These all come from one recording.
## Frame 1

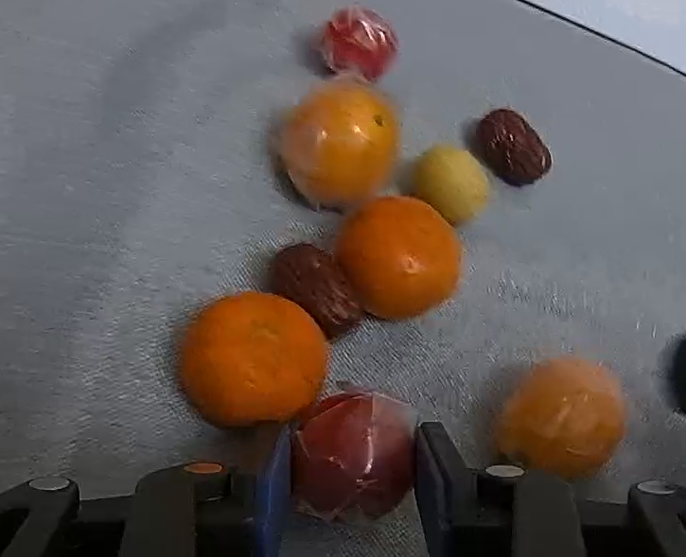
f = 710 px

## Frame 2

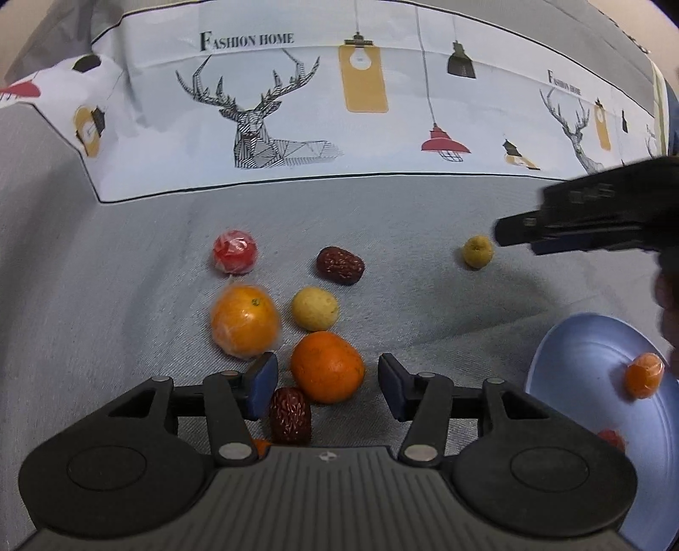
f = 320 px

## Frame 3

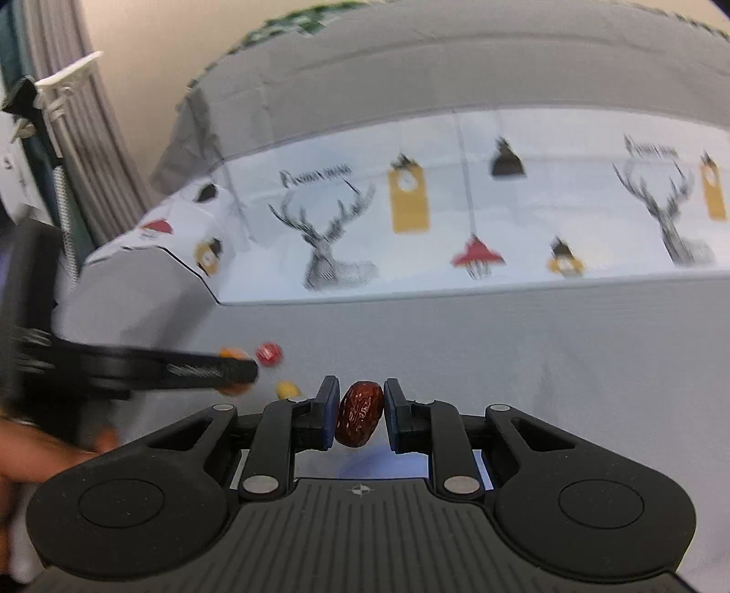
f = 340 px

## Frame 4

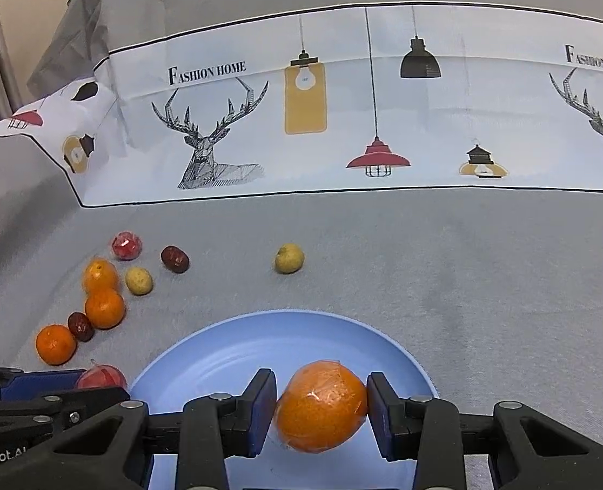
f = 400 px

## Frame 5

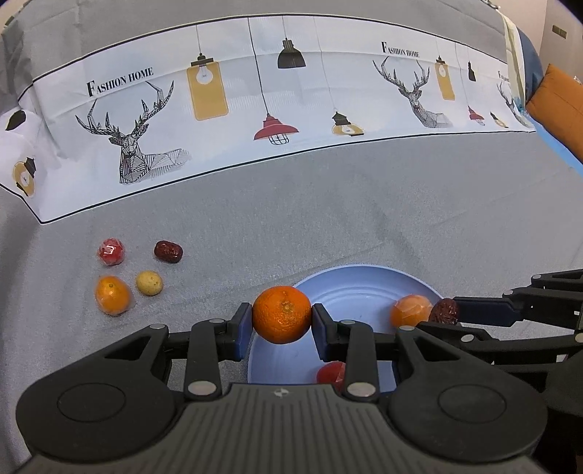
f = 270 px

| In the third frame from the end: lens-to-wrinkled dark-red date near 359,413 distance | 132 mm. |
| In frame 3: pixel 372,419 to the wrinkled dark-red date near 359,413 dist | 6 mm. |
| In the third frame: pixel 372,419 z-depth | 132 mm. |
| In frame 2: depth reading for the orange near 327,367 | 135 mm. |
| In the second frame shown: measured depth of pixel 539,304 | 214 mm. |
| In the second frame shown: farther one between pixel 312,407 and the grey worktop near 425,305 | The grey worktop near 425,305. |
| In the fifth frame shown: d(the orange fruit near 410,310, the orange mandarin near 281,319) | 133 mm. |
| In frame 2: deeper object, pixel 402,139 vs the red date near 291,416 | Pixel 402,139. |
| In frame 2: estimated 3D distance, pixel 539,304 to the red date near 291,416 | 207 mm. |
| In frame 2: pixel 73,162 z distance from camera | 196 mm. |
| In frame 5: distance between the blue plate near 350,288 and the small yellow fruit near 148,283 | 198 mm. |
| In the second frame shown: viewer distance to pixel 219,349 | 172 mm. |
